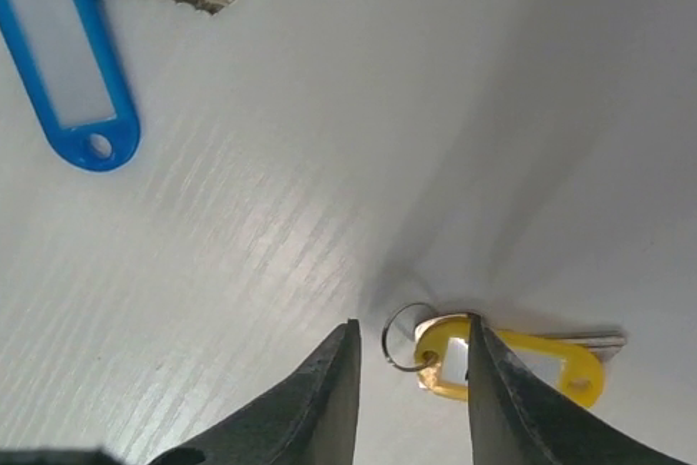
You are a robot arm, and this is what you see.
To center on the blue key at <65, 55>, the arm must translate left.
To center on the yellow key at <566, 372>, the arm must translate right.
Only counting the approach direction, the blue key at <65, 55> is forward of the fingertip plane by four centimetres.
